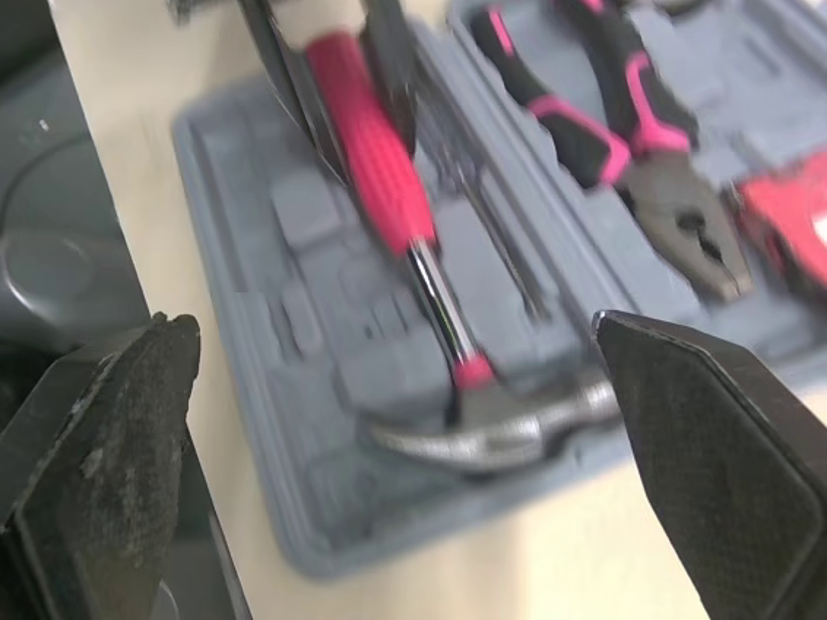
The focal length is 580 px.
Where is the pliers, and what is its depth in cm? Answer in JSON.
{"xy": [640, 155], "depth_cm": 20.6}
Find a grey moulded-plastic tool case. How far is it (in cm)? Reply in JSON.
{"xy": [328, 341], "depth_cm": 20.2}
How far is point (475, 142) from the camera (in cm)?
21.7
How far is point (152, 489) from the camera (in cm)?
7.6
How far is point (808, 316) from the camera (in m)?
0.178
